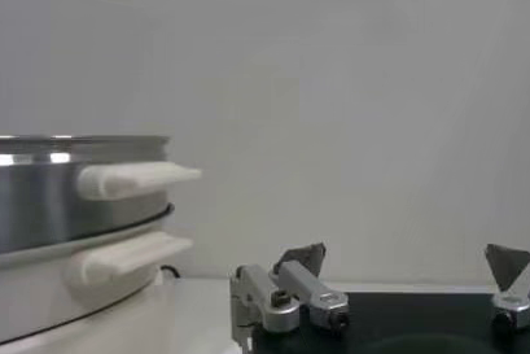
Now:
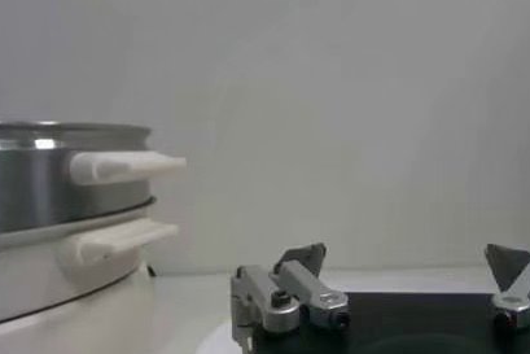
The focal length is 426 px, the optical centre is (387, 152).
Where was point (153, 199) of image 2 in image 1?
[170, 207]
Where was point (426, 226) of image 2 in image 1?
[455, 239]
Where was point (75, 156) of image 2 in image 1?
[83, 171]
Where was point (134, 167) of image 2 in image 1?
[142, 183]
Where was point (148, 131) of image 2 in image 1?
[165, 139]
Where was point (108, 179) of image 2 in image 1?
[115, 195]
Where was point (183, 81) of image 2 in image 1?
[210, 82]
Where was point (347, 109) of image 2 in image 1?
[376, 115]
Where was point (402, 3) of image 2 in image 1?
[436, 4]
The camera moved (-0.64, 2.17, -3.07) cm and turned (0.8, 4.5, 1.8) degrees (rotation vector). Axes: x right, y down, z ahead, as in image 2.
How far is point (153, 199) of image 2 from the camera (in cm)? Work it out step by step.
Same point in image 1: (170, 207)
Lens distortion: small
Without the rotation = (170, 207) rotated by (-0.8, -4.5, -1.8) degrees = (128, 223)
Disparity in x = 128 - 153 = -25 px
Pixels from centre = 128 - 387 = -259 px
Depth = (focal length · move right - pixels from centre · move ahead) / disparity = (426 · (-0.64) - (-259) · (-3.07)) / (-25) = (-272.64 - 795.13) / (-25) = -1067.77 / (-25) = 42.7 cm
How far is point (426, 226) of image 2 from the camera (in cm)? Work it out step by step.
Same point in image 1: (455, 239)
Lens distortion: small
Without the rotation = (455, 239) rotated by (-0.8, -4.5, -1.8) degrees = (424, 243)
Disparity in y = 243 - 226 = 17 px
Pixels from centre = 243 - 152 = 91 px
Depth = (focal length · move down - pixels from centre · move ahead) / disparity = (426 · 2.17 - 91 · (-3.07)) / 17 = (924.42 - (-279.37)) / 17 = 1203.79 / 17 = 70.8 cm
